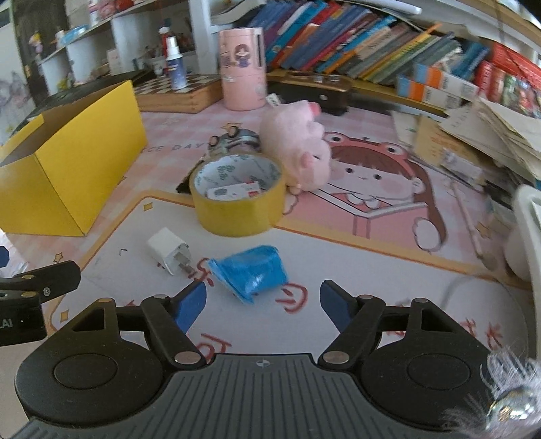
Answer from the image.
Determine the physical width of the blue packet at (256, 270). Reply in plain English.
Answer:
Just about 4.4 cm.
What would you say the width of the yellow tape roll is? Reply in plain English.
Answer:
8.2 cm or so.
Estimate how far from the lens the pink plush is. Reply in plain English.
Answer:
The depth is 24.2 cm.
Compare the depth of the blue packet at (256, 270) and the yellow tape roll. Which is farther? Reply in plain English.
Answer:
The yellow tape roll, I'd say.
